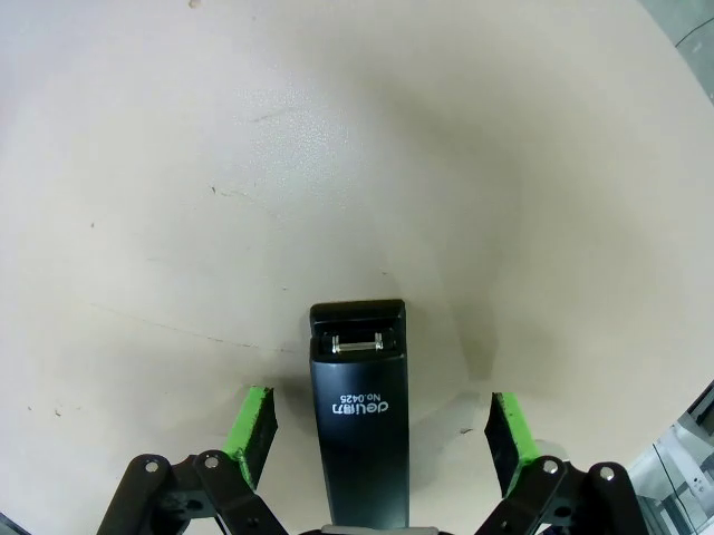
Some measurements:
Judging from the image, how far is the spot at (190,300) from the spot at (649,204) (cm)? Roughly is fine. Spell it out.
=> Eighteen centimetres.
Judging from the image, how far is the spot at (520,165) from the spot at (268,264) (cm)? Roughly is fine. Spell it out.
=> Nine centimetres.
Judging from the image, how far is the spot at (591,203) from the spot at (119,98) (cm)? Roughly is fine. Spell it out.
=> Seventeen centimetres.
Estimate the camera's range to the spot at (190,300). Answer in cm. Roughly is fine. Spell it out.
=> Fifteen centimetres.
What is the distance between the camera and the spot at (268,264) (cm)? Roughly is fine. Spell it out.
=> Fourteen centimetres.
